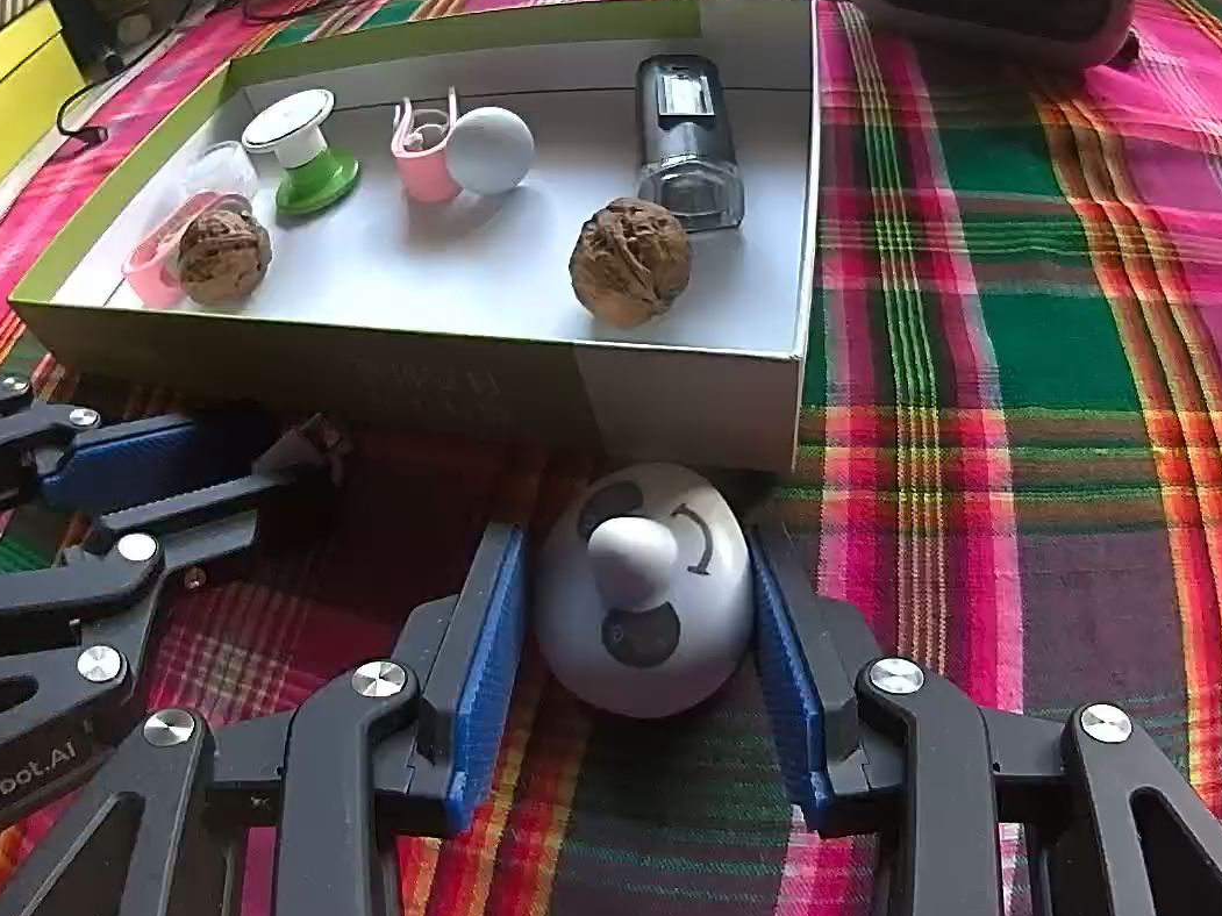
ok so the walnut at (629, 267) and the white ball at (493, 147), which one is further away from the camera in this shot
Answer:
The white ball
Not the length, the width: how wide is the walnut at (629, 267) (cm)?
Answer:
Around 2.8 cm
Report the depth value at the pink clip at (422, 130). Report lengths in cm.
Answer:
Around 21.5 cm
